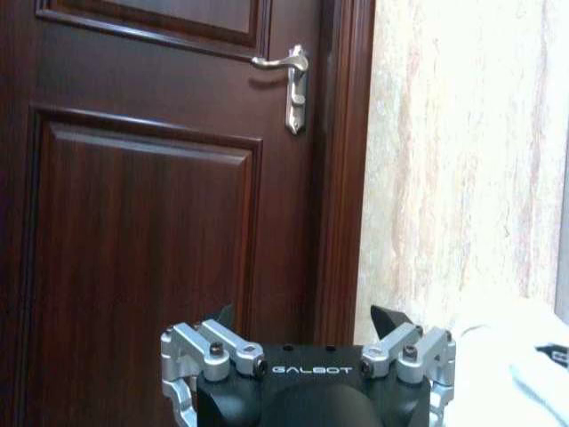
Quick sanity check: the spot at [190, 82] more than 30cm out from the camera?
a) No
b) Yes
b) Yes
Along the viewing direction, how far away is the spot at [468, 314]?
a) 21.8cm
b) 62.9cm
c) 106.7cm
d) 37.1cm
b) 62.9cm
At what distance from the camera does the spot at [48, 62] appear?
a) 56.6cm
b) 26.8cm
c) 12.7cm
a) 56.6cm
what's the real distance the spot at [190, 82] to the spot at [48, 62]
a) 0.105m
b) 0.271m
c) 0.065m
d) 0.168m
b) 0.271m
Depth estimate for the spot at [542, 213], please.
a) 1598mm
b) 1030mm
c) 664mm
c) 664mm
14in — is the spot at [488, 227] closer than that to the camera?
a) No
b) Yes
a) No
